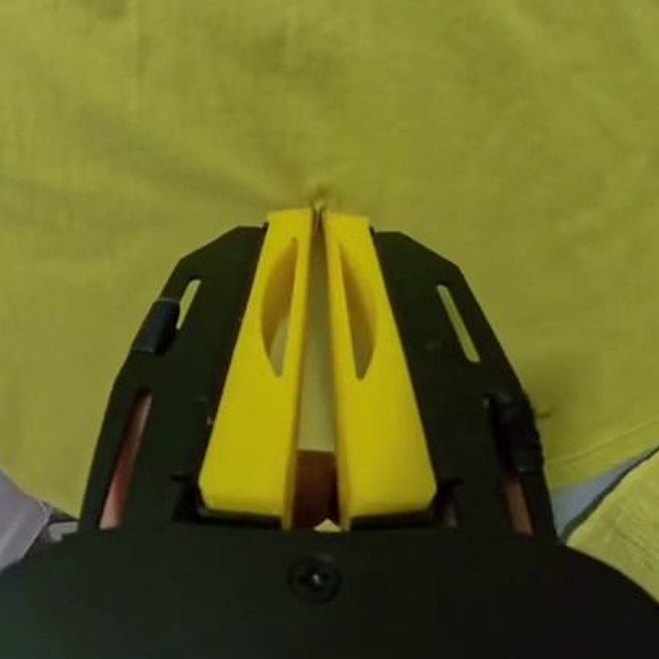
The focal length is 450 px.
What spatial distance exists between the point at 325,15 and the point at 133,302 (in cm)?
11.8

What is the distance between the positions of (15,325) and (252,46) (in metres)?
0.141

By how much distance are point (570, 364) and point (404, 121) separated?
0.373 ft

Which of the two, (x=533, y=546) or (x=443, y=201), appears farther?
(x=443, y=201)

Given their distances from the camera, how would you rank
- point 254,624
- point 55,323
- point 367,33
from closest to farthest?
point 254,624 < point 367,33 < point 55,323

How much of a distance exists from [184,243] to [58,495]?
14.9cm

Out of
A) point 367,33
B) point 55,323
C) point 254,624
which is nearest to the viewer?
point 254,624

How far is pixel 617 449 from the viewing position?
190 millimetres

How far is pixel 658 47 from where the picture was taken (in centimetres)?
11.9

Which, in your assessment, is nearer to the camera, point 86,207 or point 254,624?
point 254,624

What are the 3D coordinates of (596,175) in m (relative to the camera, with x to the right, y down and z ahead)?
(0.095, -0.050, 0.139)

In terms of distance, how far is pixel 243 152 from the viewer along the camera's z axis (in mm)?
134

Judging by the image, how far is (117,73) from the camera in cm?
12.2

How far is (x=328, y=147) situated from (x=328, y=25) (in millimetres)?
39

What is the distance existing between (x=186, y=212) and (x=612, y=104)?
0.153 m

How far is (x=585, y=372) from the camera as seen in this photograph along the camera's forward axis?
171 millimetres

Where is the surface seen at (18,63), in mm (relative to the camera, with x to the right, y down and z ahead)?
(-110, -87, 117)

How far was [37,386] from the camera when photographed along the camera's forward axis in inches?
6.70

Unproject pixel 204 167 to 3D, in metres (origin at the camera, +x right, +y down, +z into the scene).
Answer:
(-0.040, -0.051, 0.136)

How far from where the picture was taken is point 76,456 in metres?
0.185

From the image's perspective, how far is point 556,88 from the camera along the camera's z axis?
12.6cm

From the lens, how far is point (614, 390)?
17.5 centimetres

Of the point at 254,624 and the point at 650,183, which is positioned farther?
the point at 650,183
